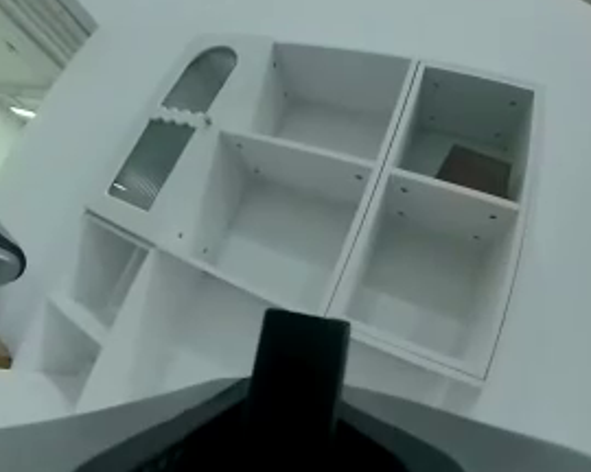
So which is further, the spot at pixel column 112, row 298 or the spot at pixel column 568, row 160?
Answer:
spot at pixel column 112, row 298
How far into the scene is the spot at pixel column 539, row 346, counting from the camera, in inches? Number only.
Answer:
26.2
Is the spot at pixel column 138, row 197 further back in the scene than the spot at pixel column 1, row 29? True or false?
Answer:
false
